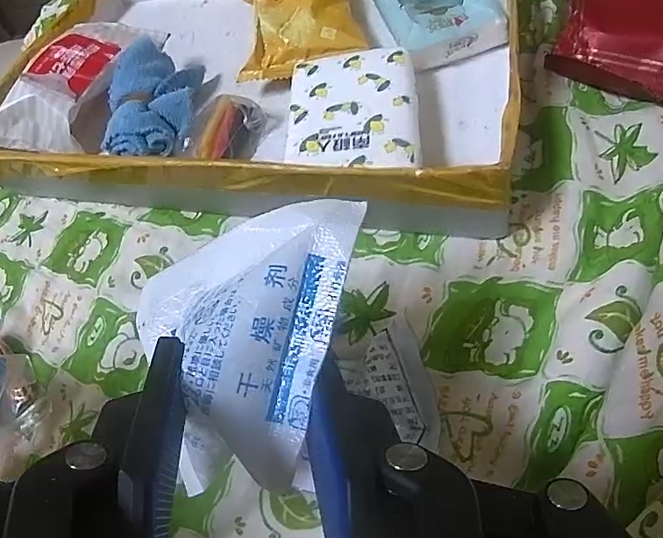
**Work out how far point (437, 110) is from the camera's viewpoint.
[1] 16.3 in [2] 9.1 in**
[2]

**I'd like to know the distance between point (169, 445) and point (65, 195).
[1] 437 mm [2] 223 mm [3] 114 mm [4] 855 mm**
[2]

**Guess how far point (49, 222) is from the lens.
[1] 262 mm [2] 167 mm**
[1]

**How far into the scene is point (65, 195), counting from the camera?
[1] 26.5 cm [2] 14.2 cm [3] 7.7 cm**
[1]

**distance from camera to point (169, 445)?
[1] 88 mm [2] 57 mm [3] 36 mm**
[1]

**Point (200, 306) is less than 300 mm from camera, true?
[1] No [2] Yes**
[2]

